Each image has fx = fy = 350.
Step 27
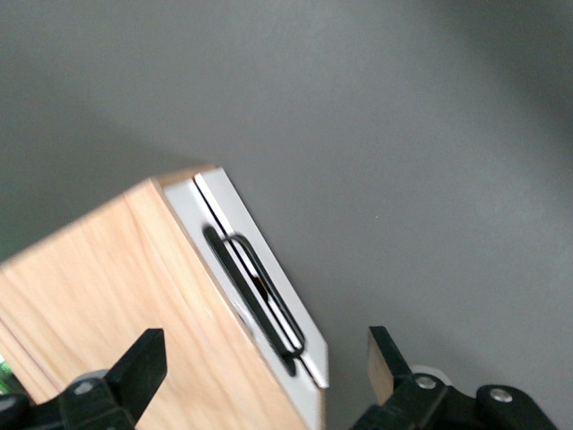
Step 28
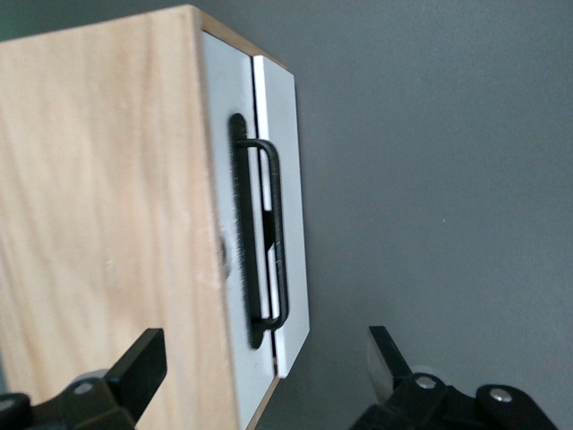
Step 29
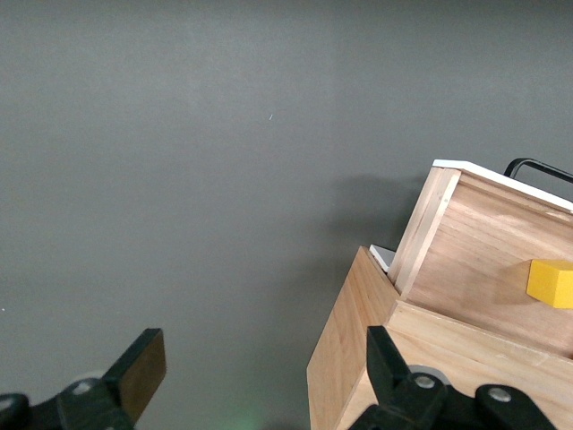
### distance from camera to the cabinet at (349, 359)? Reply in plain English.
That's 45.3 cm.

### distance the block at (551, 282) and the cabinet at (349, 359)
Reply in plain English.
Just about 27.5 cm.

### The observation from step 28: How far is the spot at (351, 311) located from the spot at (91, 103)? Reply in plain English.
That's roughly 36.4 cm.

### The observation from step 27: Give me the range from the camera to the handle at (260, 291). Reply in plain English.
Close to 41.9 cm.

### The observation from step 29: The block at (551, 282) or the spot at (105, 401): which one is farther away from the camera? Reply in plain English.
Looks like the block at (551, 282).

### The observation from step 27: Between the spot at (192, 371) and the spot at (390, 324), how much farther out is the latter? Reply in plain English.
My estimate is 19.5 cm.

